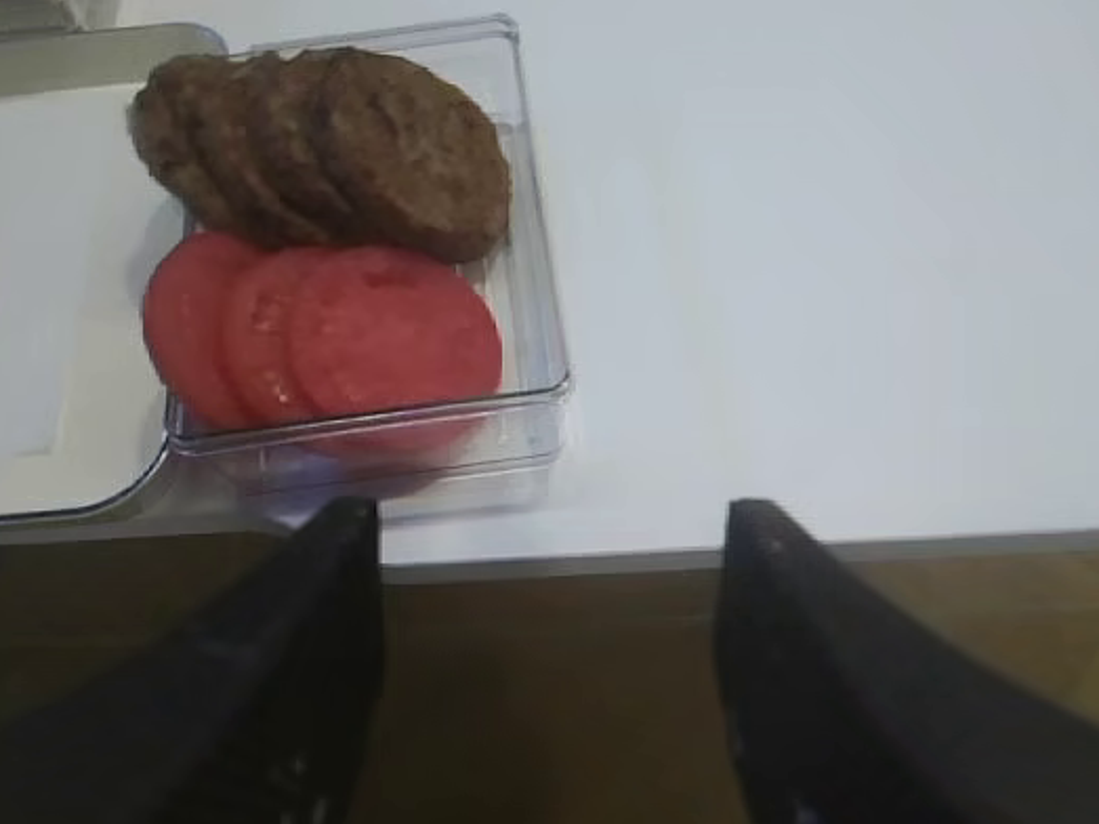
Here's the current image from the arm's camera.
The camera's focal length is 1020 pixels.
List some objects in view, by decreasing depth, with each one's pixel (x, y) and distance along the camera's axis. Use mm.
brown burger patty: [425, 169], 400 mm
brown burger patty: [280, 95], 387 mm
brown burger patty: [215, 104], 381 mm
clear plastic tray: [520, 427], 379 mm
brown burger patty: [160, 139], 369 mm
red tomato slice: [372, 328], 367 mm
red tomato slice: [257, 310], 356 mm
red tomato slice: [185, 295], 342 mm

